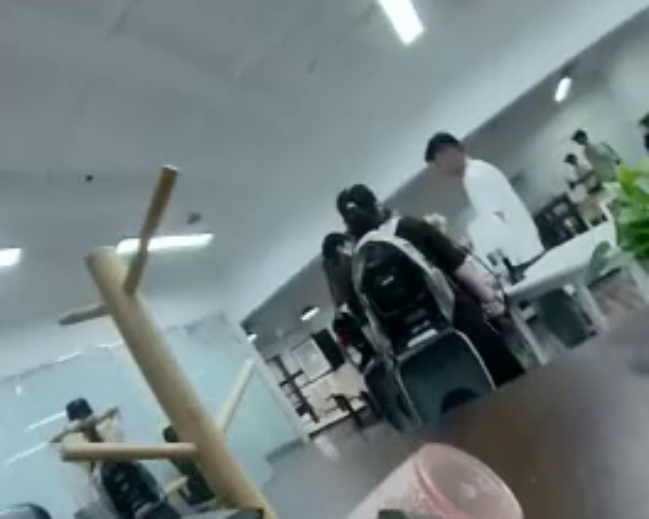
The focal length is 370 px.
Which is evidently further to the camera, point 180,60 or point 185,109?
point 185,109

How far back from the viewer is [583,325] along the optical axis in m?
1.86

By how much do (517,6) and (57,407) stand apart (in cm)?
641.3

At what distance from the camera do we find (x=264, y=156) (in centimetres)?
490.8

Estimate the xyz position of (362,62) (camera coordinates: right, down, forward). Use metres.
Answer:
(0.433, -2.306, 4.202)

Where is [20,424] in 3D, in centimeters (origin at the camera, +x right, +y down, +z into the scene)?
(-269.7, 133.5, 251.5)

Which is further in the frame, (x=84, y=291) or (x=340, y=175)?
(x=340, y=175)

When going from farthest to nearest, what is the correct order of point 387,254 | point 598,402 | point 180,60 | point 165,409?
point 180,60, point 387,254, point 598,402, point 165,409

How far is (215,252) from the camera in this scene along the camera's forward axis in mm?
5497

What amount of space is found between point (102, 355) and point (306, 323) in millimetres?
3450

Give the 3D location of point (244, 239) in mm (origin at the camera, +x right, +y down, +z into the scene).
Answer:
(-1145, -296, 5323)

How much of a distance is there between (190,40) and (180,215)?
2.45 m

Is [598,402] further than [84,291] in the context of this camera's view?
No

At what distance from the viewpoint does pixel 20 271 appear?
10.870 ft

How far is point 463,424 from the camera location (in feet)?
1.81

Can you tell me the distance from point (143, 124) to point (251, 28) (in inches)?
51.54

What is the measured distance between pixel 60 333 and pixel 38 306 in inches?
14.67

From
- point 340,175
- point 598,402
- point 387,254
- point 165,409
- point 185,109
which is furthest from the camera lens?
point 340,175

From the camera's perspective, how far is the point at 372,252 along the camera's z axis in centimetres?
136.3

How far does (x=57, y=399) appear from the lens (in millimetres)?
2912

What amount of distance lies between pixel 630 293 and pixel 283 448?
434.1 cm

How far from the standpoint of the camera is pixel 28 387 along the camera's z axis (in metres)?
2.77

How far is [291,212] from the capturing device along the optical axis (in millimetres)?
5027
